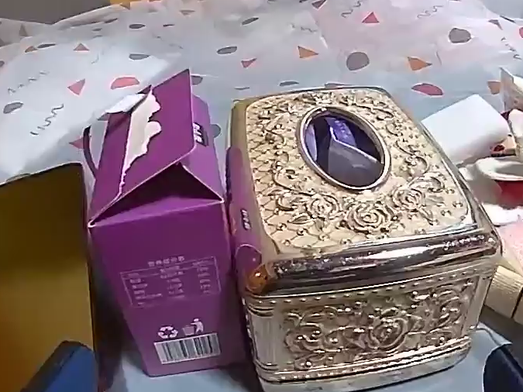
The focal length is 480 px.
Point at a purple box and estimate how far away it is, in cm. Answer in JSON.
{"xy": [157, 225], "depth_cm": 19.5}
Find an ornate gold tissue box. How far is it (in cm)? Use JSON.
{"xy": [363, 246], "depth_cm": 19.5}
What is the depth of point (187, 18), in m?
0.833
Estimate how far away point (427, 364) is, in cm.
23.7
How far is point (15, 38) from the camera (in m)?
0.907
